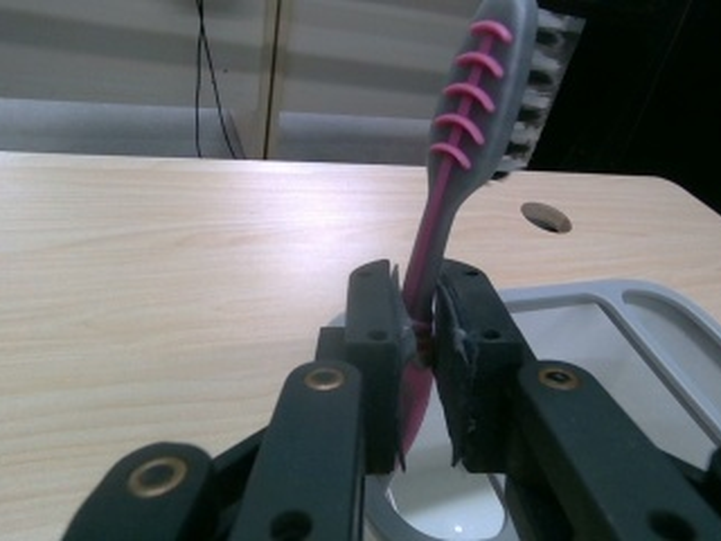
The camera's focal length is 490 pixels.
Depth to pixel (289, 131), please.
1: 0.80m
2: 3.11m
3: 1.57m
3

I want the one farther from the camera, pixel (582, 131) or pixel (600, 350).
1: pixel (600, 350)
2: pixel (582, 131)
2

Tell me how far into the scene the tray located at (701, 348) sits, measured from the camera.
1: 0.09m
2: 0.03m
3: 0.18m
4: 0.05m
3

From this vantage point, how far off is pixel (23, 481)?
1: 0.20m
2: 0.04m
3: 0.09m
1

